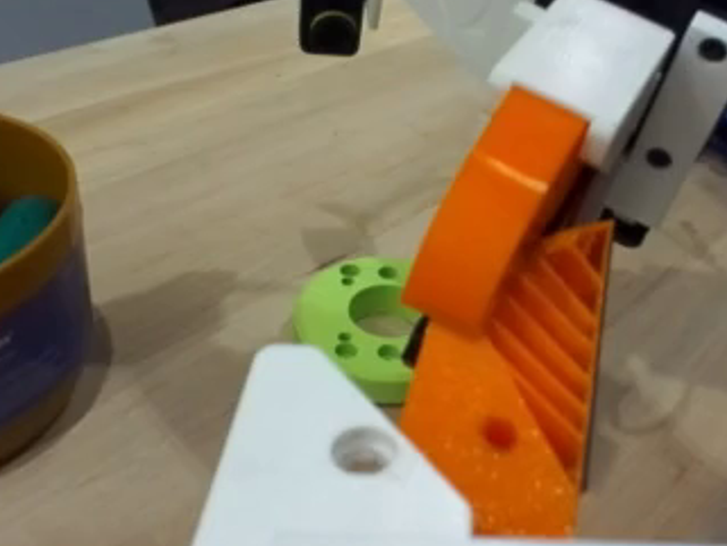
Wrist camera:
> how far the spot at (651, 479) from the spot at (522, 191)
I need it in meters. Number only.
0.235
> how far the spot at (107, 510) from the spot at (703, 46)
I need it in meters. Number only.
0.267
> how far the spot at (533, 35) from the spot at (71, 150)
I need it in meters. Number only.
0.394
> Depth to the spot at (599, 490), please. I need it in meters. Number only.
0.343
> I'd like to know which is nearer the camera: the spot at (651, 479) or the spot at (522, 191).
spot at (522, 191)
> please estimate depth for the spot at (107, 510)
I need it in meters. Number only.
0.329
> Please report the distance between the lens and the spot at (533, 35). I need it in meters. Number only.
0.193
